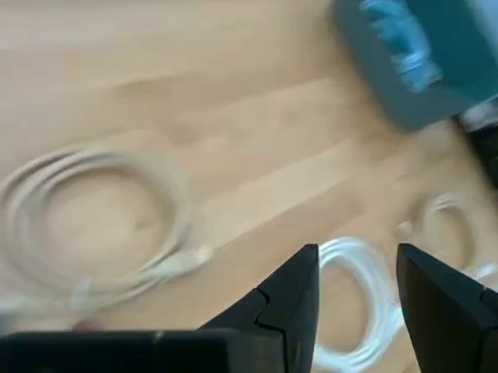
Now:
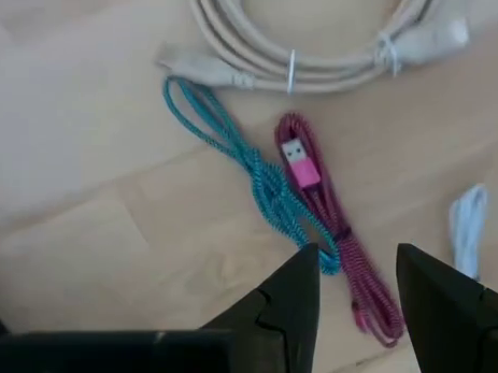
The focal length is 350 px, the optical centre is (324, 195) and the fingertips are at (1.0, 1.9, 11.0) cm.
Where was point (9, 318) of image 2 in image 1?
out of view
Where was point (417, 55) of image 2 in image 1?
[179, 270]
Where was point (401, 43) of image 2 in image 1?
[167, 263]
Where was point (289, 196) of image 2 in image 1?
out of view
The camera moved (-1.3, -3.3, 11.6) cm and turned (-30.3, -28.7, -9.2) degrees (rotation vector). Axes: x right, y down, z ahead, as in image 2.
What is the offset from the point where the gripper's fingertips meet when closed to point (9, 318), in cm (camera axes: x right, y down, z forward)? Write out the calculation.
In image 1: out of view, so can't triangulate
Depth by eye ≈ 23.8 cm
Right of the camera ≈ -21.8 cm
Down from the camera ≈ 8.5 cm
From the fingertips = (right, down, depth) - fingertips = (-21.8, 8.5, 23.8) - (1.0, 1.9, 11.0) = (-22.8, 6.6, 12.8) cm
Is that point where the fingertips would close? no
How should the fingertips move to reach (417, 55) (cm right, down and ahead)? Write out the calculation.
In image 1: (179, 270)
Lens distortion: small
Without the rotation = (179, 270) rotated by (30.3, 28.7, 9.2) degrees = (369, 68)
Shift in x = 369 - 417 = -48 px
Pixels from centre = 369 - 324 = 45 px
Depth = (focal length × move right - pixels from centre × move ahead) / shift = (350 × (-1.3) - 45 × 11.6) / (-48) = (-455 - 522) / (-48) = -977 / (-48) = 20.4 cm
Right of the camera = (x - centre x) × depth / focal length = (417 - 324) × 20.4 / 350 = 5.4 cm
Down from the camera = (y - centre y) × depth / focal length = (55 - 195) × 20.4 / 350 = -8.2 cm
From the fingertips = (right, down, depth) - fingertips = (5.4, -8.2, 20.4) - (1.0, 1.9, 11.0) = (4.4, -10.1, 9.4) cm
Is that point where the fingertips would close? no
